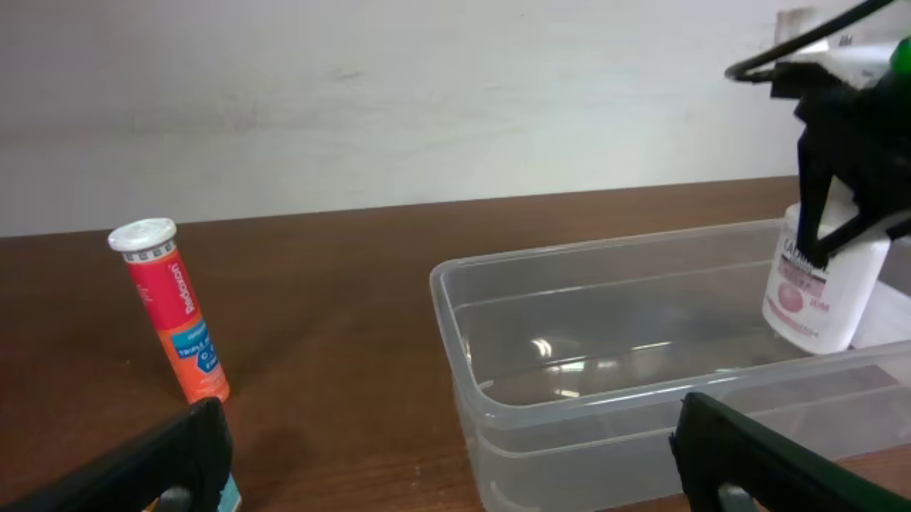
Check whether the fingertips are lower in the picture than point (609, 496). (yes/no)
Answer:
No.
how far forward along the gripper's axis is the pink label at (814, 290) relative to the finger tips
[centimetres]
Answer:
Estimated 19.5 cm.
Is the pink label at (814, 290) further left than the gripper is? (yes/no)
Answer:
no
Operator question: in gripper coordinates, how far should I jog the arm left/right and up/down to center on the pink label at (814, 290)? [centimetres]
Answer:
The gripper should go 23.9 cm to the right and 8.3 cm down.
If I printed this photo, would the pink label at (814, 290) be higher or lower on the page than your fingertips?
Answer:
In the photo, the pink label at (814, 290) appears higher than the fingertips.
